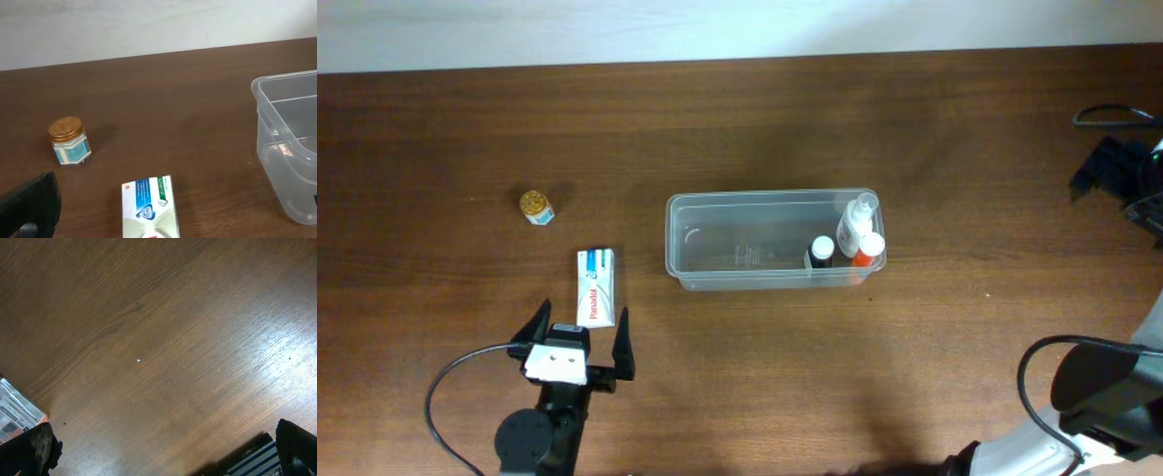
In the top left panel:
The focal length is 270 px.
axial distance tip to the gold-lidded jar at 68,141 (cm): 18
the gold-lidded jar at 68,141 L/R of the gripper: left
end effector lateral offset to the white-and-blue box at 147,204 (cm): 4 to the left
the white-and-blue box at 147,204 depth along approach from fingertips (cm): 11
